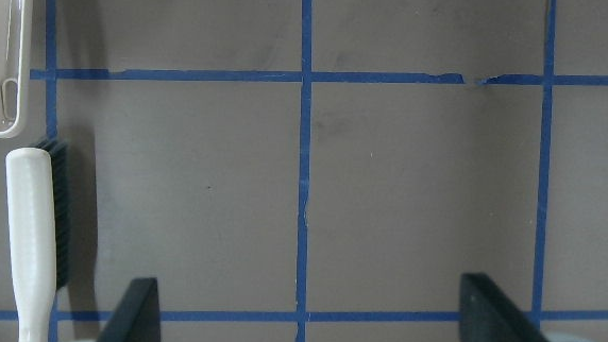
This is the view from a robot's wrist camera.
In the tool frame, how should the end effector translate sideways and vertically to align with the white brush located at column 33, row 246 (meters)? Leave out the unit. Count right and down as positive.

[-0.220, 0.088]

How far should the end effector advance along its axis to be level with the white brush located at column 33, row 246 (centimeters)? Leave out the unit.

26.3

